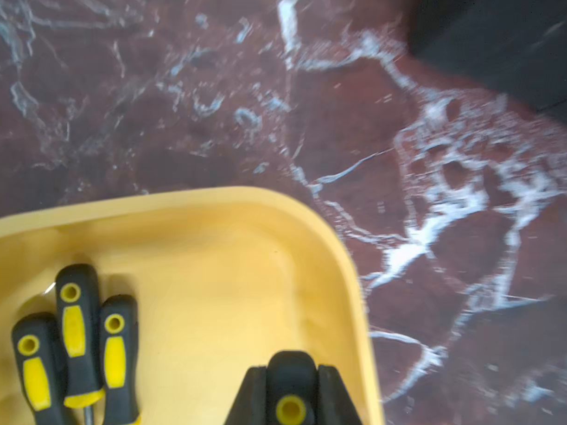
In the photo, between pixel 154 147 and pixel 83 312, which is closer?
pixel 83 312

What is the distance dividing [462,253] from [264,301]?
0.15 metres

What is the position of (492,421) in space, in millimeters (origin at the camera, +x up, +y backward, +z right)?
(-135, -216, 144)

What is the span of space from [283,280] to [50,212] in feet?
0.38

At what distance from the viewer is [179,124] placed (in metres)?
0.18

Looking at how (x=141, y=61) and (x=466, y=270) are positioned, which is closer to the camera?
(x=141, y=61)

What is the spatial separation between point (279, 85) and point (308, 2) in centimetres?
6.2

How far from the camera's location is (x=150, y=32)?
18.3 cm

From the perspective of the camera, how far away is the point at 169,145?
0.593ft

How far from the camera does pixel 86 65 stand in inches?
6.84

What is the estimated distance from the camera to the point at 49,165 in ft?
0.55

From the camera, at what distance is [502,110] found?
0.24m

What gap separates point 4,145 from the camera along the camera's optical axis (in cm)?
16.2

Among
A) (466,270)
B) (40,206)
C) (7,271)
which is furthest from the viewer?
(466,270)

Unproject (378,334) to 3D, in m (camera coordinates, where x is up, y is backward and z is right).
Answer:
(-0.073, -0.202, 0.061)

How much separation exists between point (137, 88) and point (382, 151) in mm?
158

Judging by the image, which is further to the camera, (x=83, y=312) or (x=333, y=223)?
(x=333, y=223)

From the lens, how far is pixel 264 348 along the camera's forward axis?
0.18 m

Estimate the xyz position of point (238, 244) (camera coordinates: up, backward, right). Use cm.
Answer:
(-1.7, -17.9, -2.5)

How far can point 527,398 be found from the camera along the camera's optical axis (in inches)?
8.84

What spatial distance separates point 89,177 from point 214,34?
0.11 meters

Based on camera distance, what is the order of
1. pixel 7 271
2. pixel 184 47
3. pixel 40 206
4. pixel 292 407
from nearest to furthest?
pixel 292 407
pixel 7 271
pixel 40 206
pixel 184 47

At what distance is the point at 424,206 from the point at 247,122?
0.13 meters
